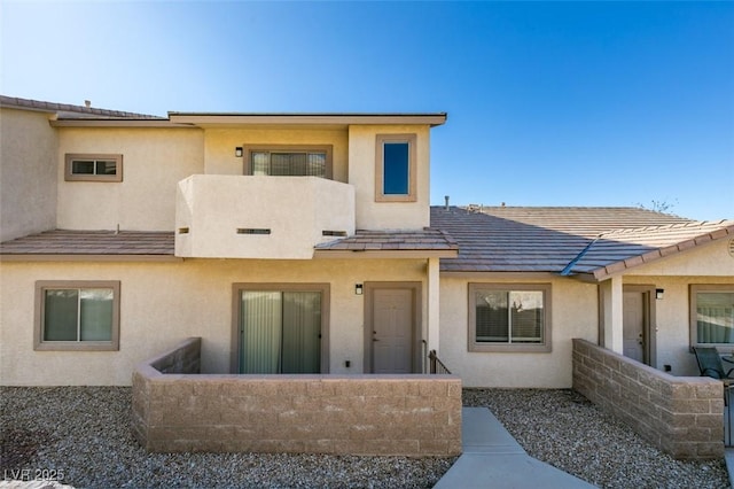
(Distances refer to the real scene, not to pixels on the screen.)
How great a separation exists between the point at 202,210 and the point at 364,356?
5309mm

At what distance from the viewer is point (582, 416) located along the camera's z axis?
6.88 metres

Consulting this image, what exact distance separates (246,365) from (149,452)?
10.3ft

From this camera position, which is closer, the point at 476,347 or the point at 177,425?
the point at 177,425

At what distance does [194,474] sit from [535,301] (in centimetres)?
837

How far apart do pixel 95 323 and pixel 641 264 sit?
13.3m

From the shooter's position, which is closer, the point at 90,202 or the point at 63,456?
the point at 63,456

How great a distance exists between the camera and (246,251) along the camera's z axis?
7148 mm

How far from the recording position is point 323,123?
822 centimetres

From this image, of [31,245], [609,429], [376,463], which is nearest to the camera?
[376,463]

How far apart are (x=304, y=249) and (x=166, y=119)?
20.5 feet

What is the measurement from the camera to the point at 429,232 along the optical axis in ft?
26.7

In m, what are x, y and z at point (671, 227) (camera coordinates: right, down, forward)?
(7.61, -0.42, 8.03)

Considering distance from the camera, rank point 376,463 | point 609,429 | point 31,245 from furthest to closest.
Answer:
point 31,245 → point 609,429 → point 376,463

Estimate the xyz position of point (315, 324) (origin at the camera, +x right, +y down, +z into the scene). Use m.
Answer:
(-1.36, 2.12, 8.55)

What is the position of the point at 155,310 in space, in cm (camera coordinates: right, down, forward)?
(-558, 174, 848)

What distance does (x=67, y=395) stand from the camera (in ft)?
25.4

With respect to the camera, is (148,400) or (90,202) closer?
(148,400)

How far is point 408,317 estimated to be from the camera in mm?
8578

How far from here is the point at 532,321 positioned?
870cm

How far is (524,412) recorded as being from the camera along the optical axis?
277 inches

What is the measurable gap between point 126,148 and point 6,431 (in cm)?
713

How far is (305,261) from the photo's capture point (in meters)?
8.51
